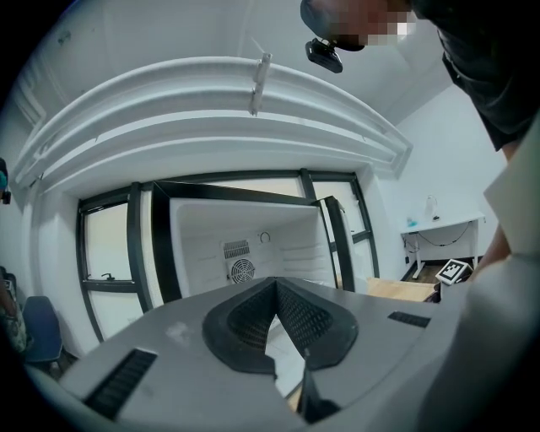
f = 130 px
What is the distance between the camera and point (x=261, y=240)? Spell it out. Forty-six centimetres
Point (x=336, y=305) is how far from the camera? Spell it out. Six centimetres
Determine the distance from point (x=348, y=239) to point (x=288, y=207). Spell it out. Twenty-four centimetres
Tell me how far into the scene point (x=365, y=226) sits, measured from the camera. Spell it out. One hundred fifty-four centimetres
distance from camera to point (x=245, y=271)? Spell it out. Thirty-seven centimetres
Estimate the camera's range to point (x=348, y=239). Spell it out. Thirty-seven centimetres
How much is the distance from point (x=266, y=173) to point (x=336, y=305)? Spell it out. One hundred twenty-six centimetres
